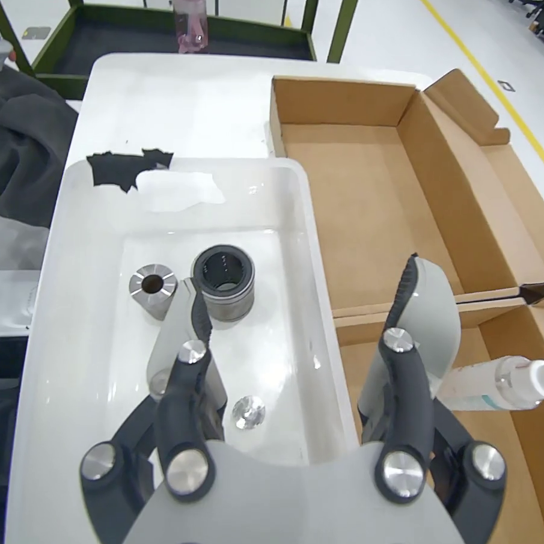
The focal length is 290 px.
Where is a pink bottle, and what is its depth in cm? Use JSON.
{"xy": [188, 11], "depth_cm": 61.4}
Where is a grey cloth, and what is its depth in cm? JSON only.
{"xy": [5, 132], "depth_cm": 40.6}
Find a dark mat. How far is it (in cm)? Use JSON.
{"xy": [131, 41], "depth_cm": 73.0}
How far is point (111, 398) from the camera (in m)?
0.25
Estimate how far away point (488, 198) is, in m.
0.34
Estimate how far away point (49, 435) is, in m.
0.18
